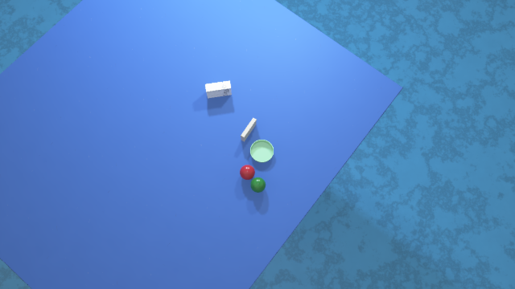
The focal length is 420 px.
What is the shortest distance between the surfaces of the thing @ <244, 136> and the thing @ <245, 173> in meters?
~0.076 metres.
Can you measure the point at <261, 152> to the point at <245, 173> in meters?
~0.094 metres.
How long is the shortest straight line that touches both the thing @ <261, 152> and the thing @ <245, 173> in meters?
~0.022 metres.
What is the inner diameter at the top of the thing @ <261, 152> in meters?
~0.065 metres.
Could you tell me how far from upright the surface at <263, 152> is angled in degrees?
~90°.
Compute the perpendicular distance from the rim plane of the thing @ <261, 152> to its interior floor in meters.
~0.014 metres.
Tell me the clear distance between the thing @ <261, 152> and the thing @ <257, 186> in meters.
~0.047 metres.
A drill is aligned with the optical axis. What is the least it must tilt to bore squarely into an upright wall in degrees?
~72°.
